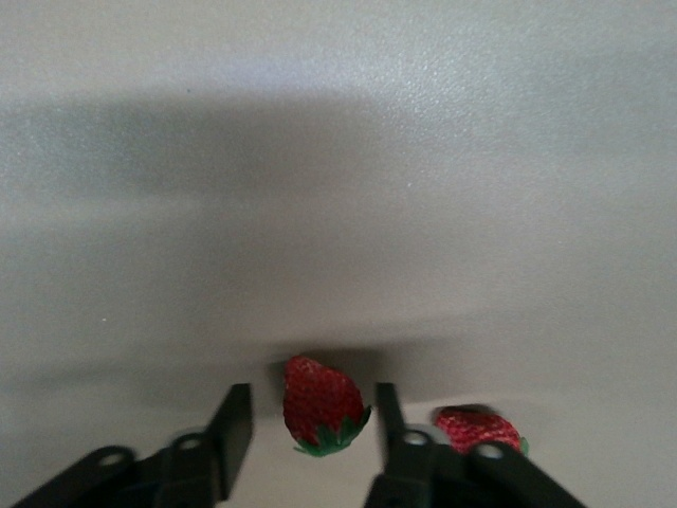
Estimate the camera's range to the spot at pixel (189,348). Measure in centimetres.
Around 16.1 cm.
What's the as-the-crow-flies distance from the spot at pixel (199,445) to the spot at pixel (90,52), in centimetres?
Best guess: 12.4 cm.
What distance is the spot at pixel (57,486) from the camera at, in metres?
It's roughly 0.097 m from the lens.
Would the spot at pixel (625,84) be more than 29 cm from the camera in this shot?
No.
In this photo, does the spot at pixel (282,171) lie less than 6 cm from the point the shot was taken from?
No.
